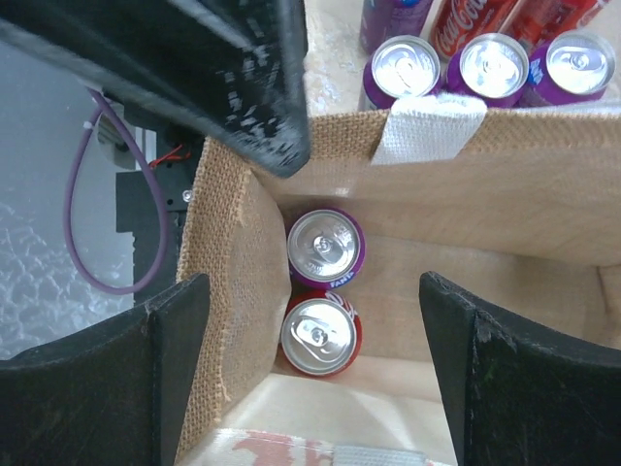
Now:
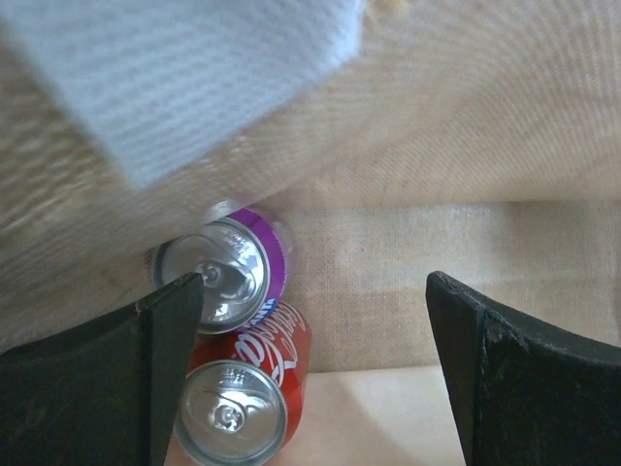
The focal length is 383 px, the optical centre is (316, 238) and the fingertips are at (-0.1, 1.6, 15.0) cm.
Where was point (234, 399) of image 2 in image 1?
[323, 325]
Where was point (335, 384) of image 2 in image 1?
[368, 363]
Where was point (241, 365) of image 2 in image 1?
[330, 303]
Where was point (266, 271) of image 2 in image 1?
[356, 253]
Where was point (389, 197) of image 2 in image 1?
[430, 237]
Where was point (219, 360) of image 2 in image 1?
[317, 298]
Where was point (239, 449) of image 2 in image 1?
[321, 360]
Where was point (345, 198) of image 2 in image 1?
[401, 232]
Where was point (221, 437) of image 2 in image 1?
[312, 349]
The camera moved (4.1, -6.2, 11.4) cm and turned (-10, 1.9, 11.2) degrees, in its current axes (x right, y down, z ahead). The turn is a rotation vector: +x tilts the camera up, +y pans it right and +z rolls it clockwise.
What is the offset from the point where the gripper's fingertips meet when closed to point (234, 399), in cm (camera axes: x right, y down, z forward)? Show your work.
Same point in image 1: (323, 325)
Lens distortion: small
Without the rotation = (323, 325) rotated by (10, -1.9, -11.2) degrees = (320, 255)
Parallax in y = 255 - 399 = -144 px
Pixels from centre = 255 - 238 = 17 px
Depth = (focal length * move down - pixels from centre * move ahead) / parallax = (383 * (-6.2) - 17 * 11.4) / (-144) = (-2374.6 - 193.8) / (-144) = -2568.4 / (-144) = 17.8 cm
Right of the camera = (x - centre x) * depth / focal length = (234 - 316) * 17.8 / 383 = -3.8 cm
Down from the camera = (y - centre y) * depth / focal length = (399 - 238) * 17.8 / 383 = 7.5 cm
Offset = (right, down, depth) - fingertips = (-3.8, 7.5, 17.8) - (-0.1, 1.6, 15.0) = (-3.7, 5.9, 2.8) cm
Between the fingers? no
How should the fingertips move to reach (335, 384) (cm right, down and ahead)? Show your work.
Same point in image 1: (368, 363)
Lens distortion: small
Without the rotation = (368, 363) rotated by (10, -1.9, -11.2) degrees = (369, 282)
Parallax in y = 282 - 384 = -102 px
Pixels from centre = 282 - 238 = 44 px
Depth = (focal length * move down - pixels from centre * move ahead) / parallax = (383 * (-6.2) - 44 * 11.4) / (-102) = (-2374.6 - 501.6) / (-102) = -2876.2 / (-102) = 28.2 cm
Right of the camera = (x - centre x) * depth / focal length = (335 - 316) * 28.2 / 383 = 1.4 cm
Down from the camera = (y - centre y) * depth / focal length = (384 - 238) * 28.2 / 383 = 10.7 cm
Offset = (right, down, depth) - fingertips = (1.4, 10.7, 28.2) - (-0.1, 1.6, 15.0) = (1.5, 9.1, 13.2) cm
Between the fingers? no
